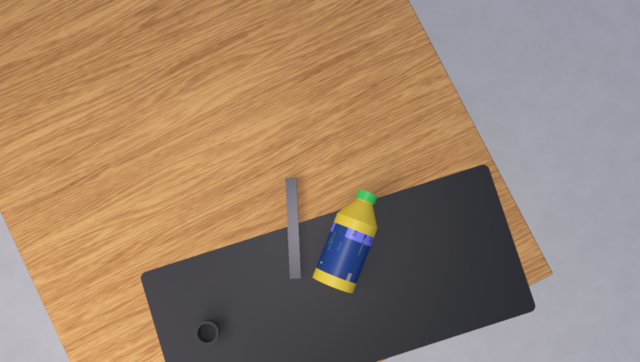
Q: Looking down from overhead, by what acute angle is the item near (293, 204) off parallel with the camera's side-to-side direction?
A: 87 degrees
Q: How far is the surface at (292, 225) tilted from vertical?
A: 90 degrees
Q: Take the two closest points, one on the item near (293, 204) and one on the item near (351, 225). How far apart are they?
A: 2.1 centimetres
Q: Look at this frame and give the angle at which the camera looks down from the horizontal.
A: 86 degrees
